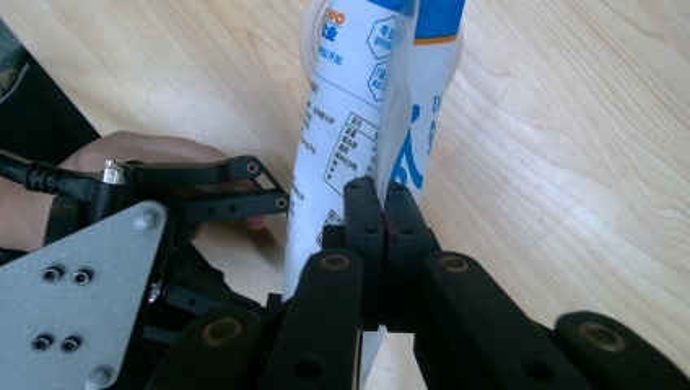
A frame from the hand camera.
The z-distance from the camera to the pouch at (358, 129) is 13.5 cm.
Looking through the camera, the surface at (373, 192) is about 11.1 cm away.
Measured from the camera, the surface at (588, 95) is 25.6 cm away.
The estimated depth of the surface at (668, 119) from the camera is 25.5 cm.
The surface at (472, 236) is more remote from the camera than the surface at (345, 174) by 12.1 cm.
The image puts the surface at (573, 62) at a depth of 25.6 cm.
